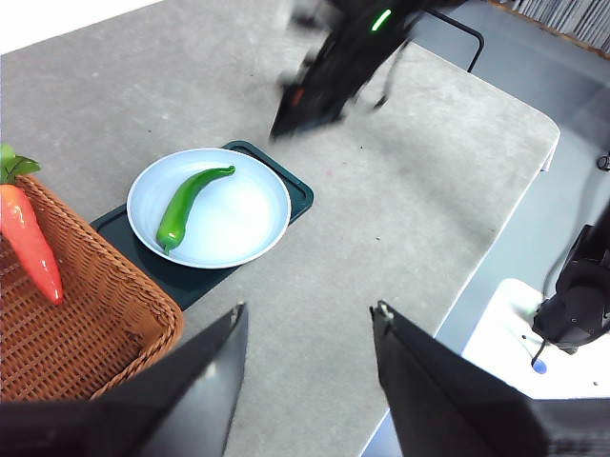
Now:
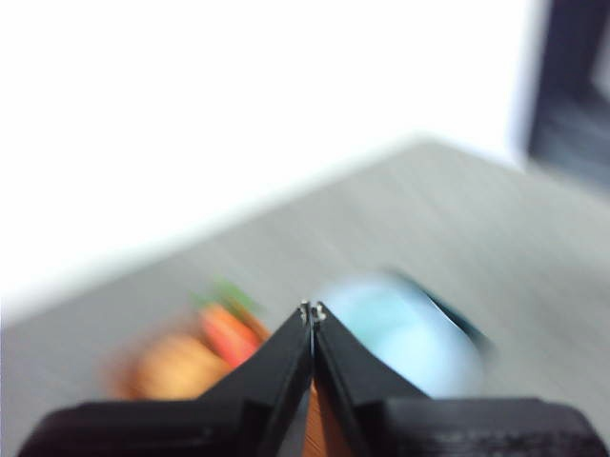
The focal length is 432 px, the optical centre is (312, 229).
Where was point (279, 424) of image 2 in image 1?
on the gripper
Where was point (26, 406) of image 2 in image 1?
out of view
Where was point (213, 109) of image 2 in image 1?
out of view
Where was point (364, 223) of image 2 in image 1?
[202, 81]
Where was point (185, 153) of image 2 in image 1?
out of view
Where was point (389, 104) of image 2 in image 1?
out of view
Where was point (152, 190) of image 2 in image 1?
out of view
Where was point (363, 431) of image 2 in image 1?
on the gripper
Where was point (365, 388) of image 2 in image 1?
on the gripper
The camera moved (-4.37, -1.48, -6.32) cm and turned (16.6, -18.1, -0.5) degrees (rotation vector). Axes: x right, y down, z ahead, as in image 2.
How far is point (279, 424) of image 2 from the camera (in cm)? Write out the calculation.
In image 1: it moves with the camera, so can't triangulate
Estimated depth ≈ 8.1 cm
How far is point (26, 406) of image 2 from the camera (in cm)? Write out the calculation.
In image 1: out of view, so can't triangulate
Estimated depth ≈ 56.6 cm
